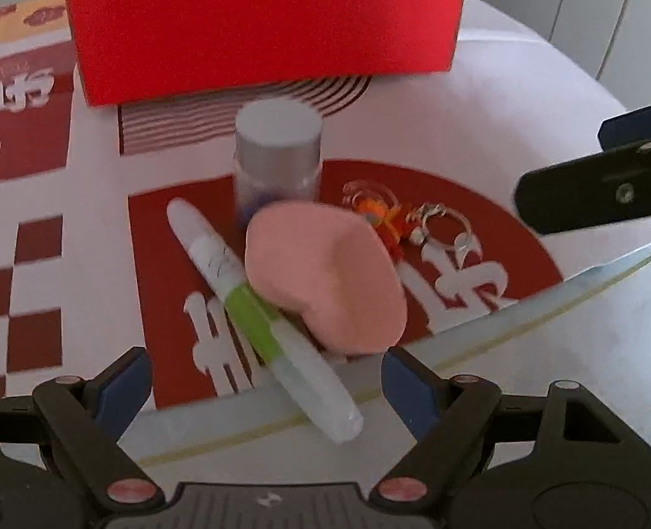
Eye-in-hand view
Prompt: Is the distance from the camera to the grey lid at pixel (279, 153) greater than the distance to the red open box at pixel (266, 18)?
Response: nope

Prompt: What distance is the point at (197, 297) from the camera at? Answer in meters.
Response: approx. 0.209m

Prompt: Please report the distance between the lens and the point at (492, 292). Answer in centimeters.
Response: approx. 23.1cm

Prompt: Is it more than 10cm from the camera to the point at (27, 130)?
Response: yep

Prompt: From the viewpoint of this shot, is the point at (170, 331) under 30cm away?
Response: yep

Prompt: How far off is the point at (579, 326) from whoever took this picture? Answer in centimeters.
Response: approx. 22.5cm

